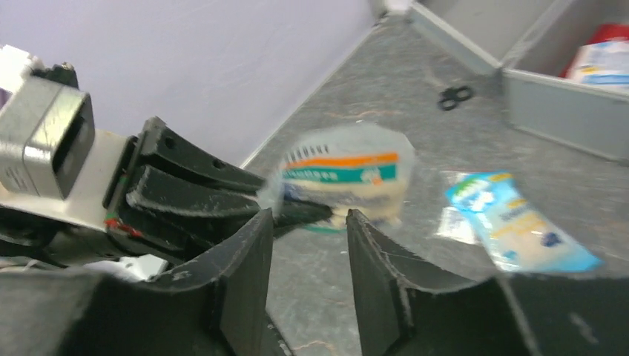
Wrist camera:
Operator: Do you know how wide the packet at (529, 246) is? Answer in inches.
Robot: 3.3
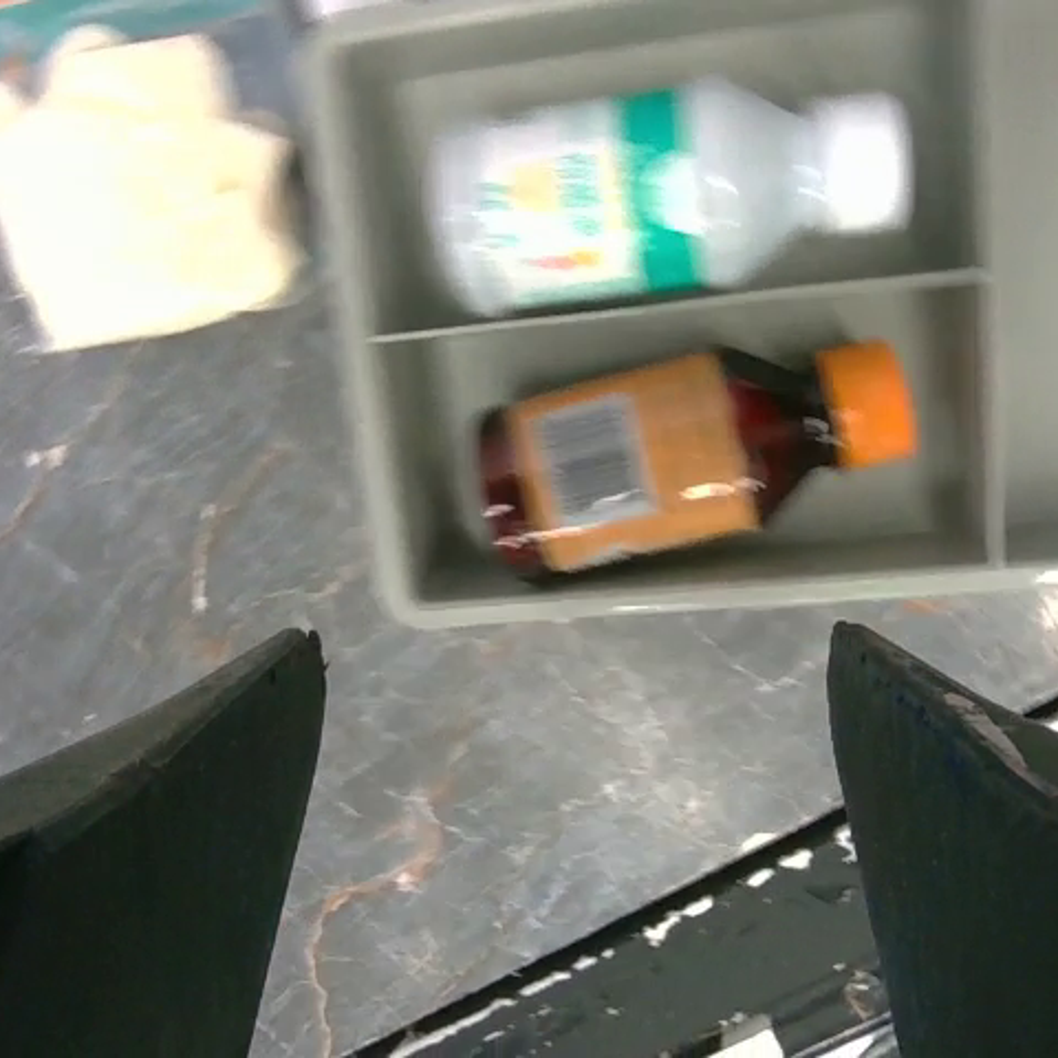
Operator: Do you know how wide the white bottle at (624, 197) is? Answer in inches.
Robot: 1.6
